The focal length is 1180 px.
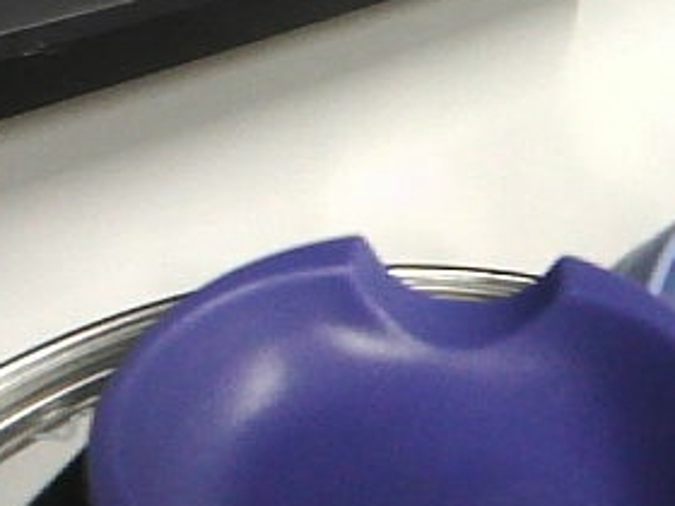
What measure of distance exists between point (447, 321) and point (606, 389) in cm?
1.8

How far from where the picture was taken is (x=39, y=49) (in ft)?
0.91

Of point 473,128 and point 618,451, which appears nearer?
point 618,451

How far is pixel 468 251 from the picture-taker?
0.51 m

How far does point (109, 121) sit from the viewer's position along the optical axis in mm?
374

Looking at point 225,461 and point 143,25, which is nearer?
point 225,461

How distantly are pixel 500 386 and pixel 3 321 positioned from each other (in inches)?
10.81

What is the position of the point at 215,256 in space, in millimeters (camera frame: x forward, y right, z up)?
(414, -42, -1)

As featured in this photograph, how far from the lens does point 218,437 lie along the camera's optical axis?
0.351 feet

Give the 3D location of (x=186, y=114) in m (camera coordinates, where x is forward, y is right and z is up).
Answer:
(0.393, -0.049, 0.046)

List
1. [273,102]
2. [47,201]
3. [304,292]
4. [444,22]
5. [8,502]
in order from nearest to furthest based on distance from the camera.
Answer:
[8,502]
[304,292]
[47,201]
[273,102]
[444,22]

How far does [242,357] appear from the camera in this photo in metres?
0.11

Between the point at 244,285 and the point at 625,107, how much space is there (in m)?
0.48

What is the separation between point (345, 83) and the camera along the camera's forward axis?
1.437 ft

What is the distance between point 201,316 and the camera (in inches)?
4.47

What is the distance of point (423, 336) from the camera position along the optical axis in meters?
0.12

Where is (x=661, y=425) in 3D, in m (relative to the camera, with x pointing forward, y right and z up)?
(0.107, 0.030, -0.016)

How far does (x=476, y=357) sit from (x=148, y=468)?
3.4cm

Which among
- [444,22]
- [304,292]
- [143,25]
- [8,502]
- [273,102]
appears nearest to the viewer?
[8,502]

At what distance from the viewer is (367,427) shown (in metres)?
0.11

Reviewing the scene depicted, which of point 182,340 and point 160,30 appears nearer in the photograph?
point 182,340

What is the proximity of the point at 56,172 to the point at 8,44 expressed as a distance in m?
0.10
